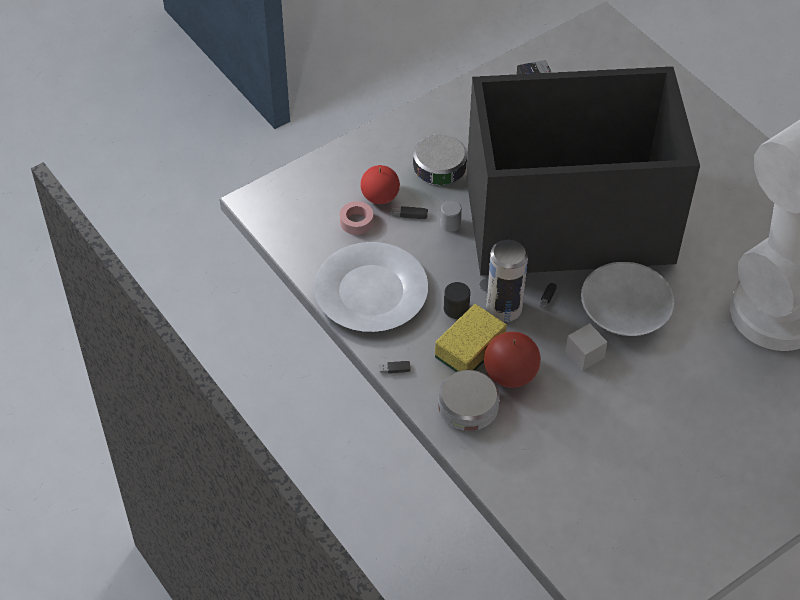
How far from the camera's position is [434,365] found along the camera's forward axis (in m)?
2.176

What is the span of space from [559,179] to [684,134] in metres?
0.198

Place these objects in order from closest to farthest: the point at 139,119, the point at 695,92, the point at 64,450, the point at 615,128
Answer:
the point at 615,128 → the point at 695,92 → the point at 64,450 → the point at 139,119

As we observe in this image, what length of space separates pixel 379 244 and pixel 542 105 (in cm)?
32.2

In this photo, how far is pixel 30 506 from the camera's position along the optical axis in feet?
9.850

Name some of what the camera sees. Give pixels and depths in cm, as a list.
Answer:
- cylinder (456, 300): 219.5 cm

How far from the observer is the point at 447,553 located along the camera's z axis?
2.944 metres

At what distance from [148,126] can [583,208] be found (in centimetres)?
173.1

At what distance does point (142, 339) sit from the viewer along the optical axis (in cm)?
201.2

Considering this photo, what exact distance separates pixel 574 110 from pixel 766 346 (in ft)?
1.485

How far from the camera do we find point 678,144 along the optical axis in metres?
2.185

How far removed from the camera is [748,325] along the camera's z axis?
2184 mm

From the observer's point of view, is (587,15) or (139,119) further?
(139,119)

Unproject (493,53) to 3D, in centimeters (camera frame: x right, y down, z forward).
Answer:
(23.5, -62.1, 380.3)

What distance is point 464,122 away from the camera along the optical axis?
2.472m

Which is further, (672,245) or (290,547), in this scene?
(672,245)

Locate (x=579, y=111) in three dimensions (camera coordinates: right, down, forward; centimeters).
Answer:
(27.1, -28.5, 228.2)

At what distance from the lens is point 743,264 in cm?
214.0
